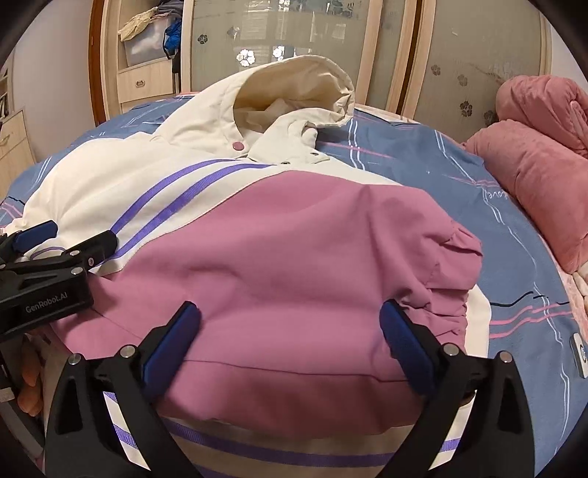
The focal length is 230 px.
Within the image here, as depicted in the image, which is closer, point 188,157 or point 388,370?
point 388,370

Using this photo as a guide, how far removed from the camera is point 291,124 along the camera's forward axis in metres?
0.297

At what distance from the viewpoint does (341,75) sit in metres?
0.337

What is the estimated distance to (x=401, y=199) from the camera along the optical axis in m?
0.108

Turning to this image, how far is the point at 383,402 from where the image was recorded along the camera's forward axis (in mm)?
74

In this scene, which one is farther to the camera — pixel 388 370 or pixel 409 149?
pixel 409 149

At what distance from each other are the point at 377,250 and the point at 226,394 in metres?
0.095

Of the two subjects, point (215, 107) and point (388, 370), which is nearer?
point (388, 370)

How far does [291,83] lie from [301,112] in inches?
2.54

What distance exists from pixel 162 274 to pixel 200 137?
0.699 feet

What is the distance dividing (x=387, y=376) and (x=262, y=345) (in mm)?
57

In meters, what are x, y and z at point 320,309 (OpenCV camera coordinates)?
(0.014, 0.033, 0.105)

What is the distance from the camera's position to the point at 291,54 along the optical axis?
0.674 metres

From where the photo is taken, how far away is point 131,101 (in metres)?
0.867

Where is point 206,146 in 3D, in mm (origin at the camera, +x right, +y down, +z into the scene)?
(-106, -117, 254)

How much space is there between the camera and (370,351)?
0.088 meters

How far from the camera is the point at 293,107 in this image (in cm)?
38.5

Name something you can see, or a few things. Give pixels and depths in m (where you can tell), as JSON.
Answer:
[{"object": "jacket", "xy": [294, 257], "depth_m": 0.108}, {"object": "rolled pink blanket", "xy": [533, 158]}]
